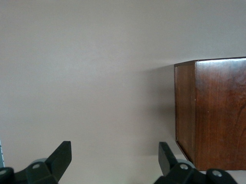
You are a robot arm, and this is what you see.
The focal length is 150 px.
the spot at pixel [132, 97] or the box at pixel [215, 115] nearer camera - The box at pixel [215, 115]
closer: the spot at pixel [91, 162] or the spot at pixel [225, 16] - The spot at pixel [225, 16]
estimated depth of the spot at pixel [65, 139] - 69.1 centimeters
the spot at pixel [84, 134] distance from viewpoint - 68.3 centimeters
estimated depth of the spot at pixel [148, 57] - 62.3 centimeters
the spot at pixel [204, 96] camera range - 42.6 centimeters
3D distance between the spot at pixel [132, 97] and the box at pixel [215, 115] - 31.9 centimeters
